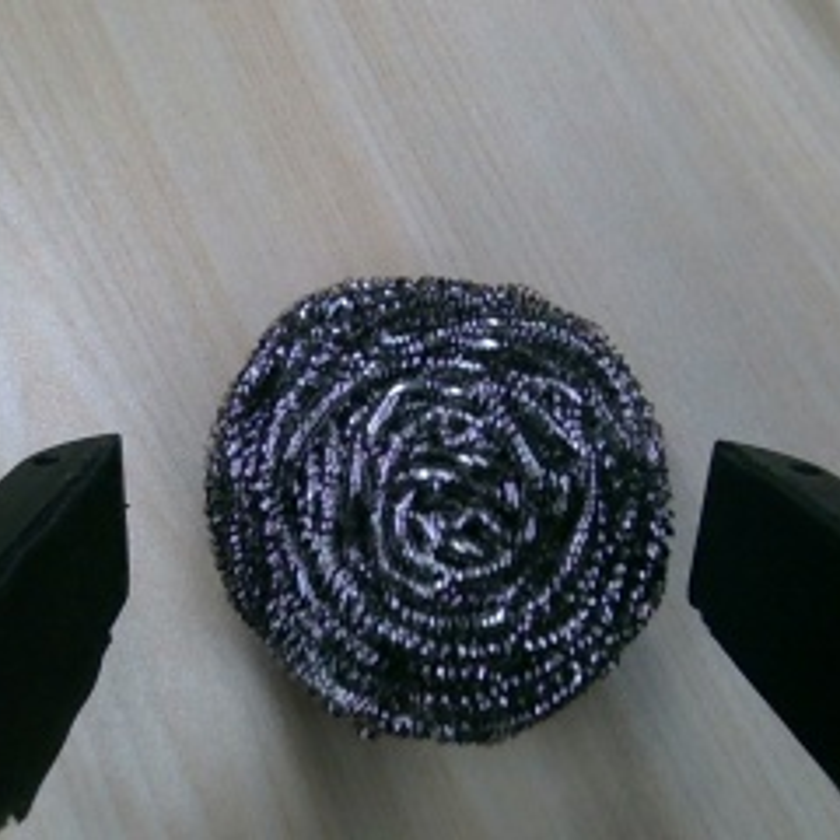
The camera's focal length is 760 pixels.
<question>Tell me how wide the round steel scourer is.</question>
<answer>0.056 m</answer>
<question>How far is the round steel scourer from where the picture was taken?</question>
<answer>0.090 m</answer>
